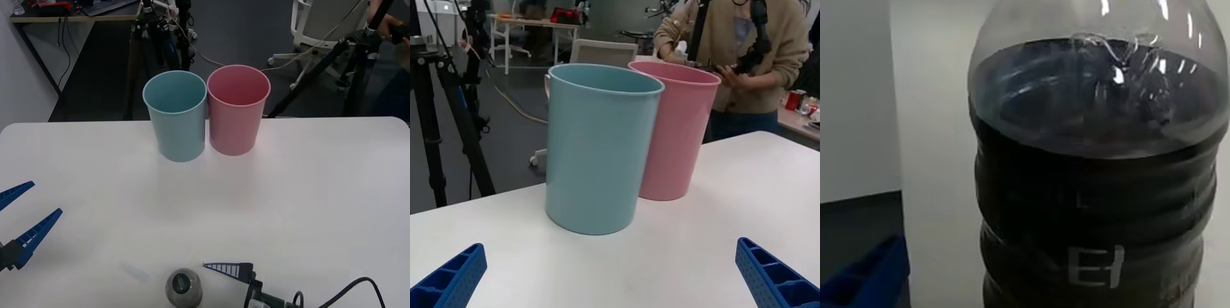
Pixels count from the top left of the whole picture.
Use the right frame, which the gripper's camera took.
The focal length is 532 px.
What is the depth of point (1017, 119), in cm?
11.6
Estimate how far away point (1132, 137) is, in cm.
11.3
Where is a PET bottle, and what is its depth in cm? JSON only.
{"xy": [1101, 171], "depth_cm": 11.4}
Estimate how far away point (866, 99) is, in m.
1.363
